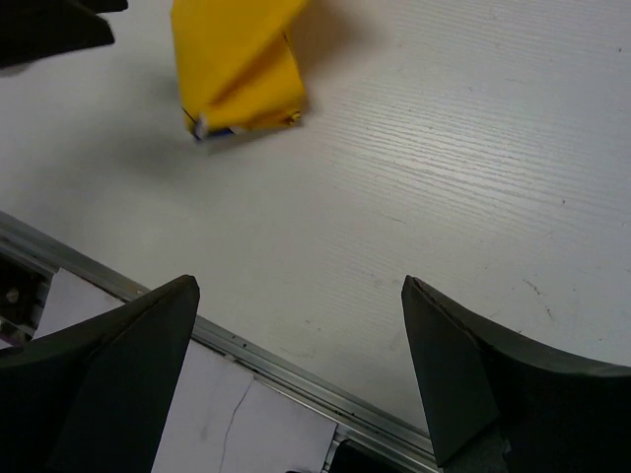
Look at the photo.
* **the surface at x=168, y=369 distance to camera:** 120 millimeters
* **lens-to-surface at x=66, y=242 distance:** 463 millimeters
* **the surface at x=423, y=61 range from camera:** 321 millimeters
